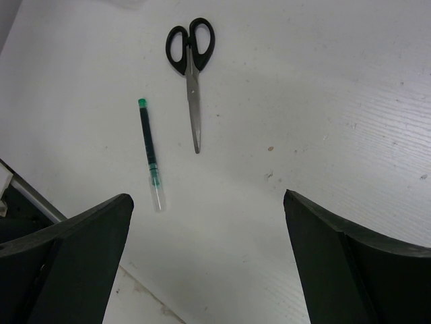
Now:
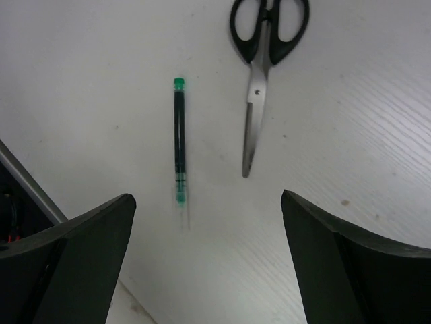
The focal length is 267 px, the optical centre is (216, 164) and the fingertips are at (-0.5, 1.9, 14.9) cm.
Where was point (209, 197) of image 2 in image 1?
[175, 176]
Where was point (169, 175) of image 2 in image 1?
[144, 167]
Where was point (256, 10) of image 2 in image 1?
[181, 41]
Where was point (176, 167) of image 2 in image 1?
[148, 160]
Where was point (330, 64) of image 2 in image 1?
[236, 58]
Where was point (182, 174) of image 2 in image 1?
[153, 164]
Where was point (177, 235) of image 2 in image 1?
[158, 213]
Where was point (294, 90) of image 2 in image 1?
[217, 83]
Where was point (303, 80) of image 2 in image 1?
[221, 74]
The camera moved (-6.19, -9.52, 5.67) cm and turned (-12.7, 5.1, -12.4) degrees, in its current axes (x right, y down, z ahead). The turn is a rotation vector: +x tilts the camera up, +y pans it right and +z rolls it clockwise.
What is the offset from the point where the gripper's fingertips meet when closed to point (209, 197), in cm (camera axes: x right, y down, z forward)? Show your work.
Same point in image 1: (175, 176)
Lens distortion: small
Corrected for the turn = (175, 176) rotated by (12.7, -5.1, 12.4) degrees = (154, 104)
Shift in y = 104 − 197 = -93 px
Pixels from centre = 104 − 164 = -60 px
Depth = (focal length × move down − pixels from centre × move ahead) ÷ shift = (267 × (-9.52) − (-60) × 5.67) ÷ (-93) = (-2541.84 − (-340.2)) ÷ (-93) = -2201.64 ÷ (-93) = 23.7 cm
Right of the camera = (x − centre x) × depth ÷ focal length = (209 − 216) × 23.7 ÷ 267 = -0.6 cm
Down from the camera = (y − centre y) × depth ÷ focal length = (197 − 164) × 23.7 ÷ 267 = 2.9 cm
From the fingertips = (right, down, depth) − fingertips = (-0.6, 2.9, 23.7) − (-0.5, 1.9, 14.9) = (-0.1, 1.0, 8.8) cm
Between the fingers? no
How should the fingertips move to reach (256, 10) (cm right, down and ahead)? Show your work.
Same point in image 1: (181, 41)
Lens distortion: small
Corrected for the turn = (181, 41) rotated by (12.7, -5.1, 12.4) degrees = (188, -51)
Shift in x = 188 − 256 = -68 px
Pixels from centre = 188 − 216 = -28 px
Depth = (focal length × move right − pixels from centre × move ahead) ÷ shift = (267 × (-6.19) − (-28) × 5.67) ÷ (-68) = (-1652.73 − (-158.76)) ÷ (-68) = -1493.97 ÷ (-68) = 22.0 cm
Right of the camera = (x − centre x) × depth ÷ focal length = (256 − 216) × 22.0 ÷ 267 = 3.3 cm
Down from the camera = (y − centre y) × depth ÷ focal length = (10 − 164) × 22.0 ÷ 267 = -12.7 cm
From the fingertips = (right, down, depth) − fingertips = (3.3, -12.7, 22.0) − (-0.5, 1.9, 14.9) = (3.8, -14.6, 7.1) cm
Between the fingers? no
